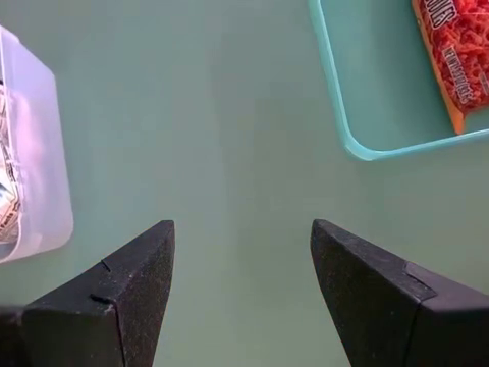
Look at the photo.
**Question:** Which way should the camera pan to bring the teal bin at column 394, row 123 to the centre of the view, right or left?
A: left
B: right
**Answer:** B

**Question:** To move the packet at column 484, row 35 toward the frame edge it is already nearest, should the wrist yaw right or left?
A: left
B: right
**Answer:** A

